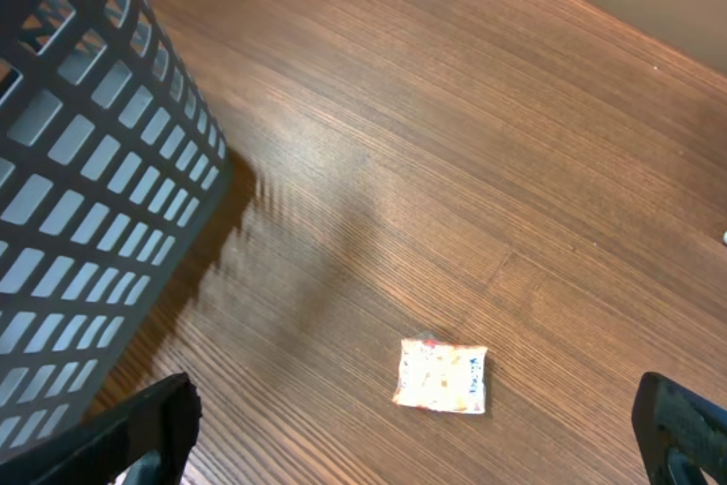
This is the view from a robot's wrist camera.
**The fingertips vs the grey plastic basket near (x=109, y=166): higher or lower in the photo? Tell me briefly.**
The fingertips are lower in the photo.

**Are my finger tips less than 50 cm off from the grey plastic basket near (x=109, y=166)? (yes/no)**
Yes.

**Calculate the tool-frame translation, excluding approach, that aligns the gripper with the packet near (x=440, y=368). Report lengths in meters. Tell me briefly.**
You'd move 0.019 m right and 0.168 m down.

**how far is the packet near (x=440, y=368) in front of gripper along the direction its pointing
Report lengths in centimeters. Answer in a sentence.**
To be level with the packet near (x=440, y=368), the gripper must still advance 19.5 cm.

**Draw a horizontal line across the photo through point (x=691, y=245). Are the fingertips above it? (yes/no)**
No.

